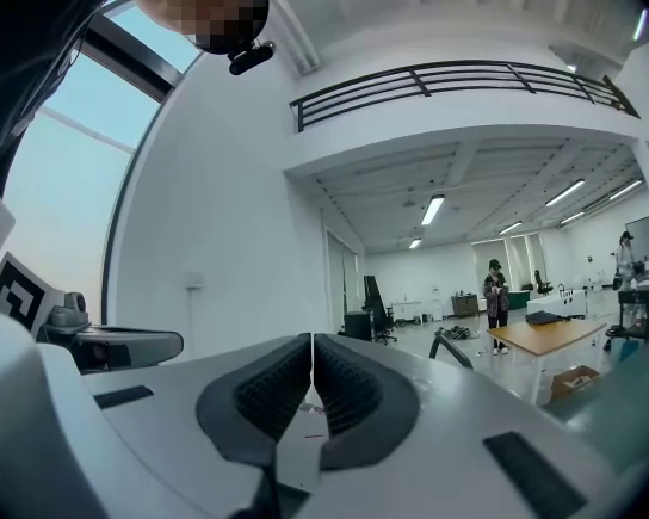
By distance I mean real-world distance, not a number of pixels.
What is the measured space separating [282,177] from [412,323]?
6172mm

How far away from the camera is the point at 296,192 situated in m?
1.97

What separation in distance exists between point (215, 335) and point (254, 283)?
45.0 cm

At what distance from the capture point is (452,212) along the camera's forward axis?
3.63m

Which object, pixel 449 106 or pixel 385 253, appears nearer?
pixel 449 106

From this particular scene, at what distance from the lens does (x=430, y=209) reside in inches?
102.90

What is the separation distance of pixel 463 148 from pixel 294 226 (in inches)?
83.80

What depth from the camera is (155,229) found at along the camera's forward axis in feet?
1.97

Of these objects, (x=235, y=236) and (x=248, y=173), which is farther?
(x=248, y=173)

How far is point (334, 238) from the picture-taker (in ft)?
12.92

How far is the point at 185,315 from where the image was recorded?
2.318 ft

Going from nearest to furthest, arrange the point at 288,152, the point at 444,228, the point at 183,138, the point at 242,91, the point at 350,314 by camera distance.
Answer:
1. the point at 183,138
2. the point at 242,91
3. the point at 288,152
4. the point at 350,314
5. the point at 444,228

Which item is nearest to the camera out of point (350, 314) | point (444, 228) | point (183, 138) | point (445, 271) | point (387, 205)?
point (183, 138)

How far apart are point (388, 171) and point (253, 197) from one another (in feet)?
5.89

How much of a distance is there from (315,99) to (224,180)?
1974 mm

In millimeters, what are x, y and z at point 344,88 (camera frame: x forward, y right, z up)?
(1777, 299, 2208)

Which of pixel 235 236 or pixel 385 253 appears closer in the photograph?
pixel 235 236

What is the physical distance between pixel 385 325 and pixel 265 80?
18.763 feet

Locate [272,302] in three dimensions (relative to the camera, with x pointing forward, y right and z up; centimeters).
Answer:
(138.0, -40.8, -34.5)

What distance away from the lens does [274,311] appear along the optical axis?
139.6cm

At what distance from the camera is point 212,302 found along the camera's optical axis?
2.840 feet

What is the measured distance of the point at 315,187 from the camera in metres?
2.32

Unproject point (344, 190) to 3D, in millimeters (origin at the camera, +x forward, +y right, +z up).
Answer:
(2627, 310, 1052)
